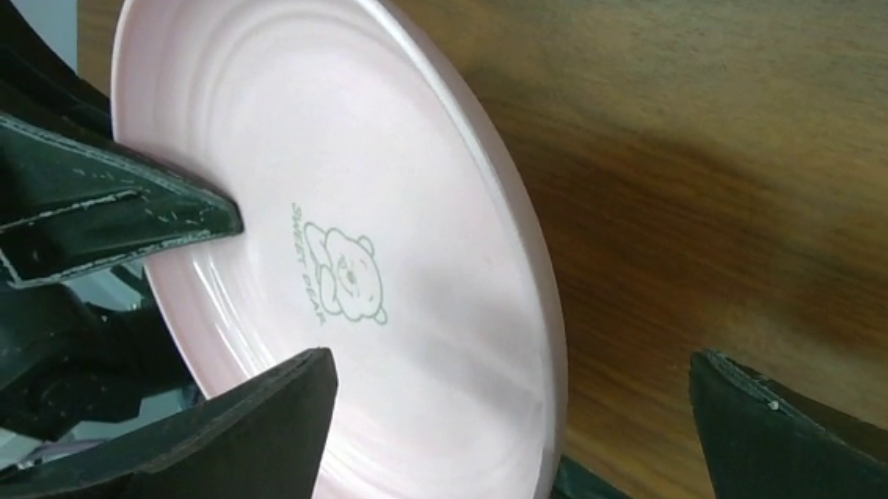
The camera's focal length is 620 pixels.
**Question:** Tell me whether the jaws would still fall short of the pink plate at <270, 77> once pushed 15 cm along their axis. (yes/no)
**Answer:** no

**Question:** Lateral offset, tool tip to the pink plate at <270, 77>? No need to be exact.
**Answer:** left by 3 in

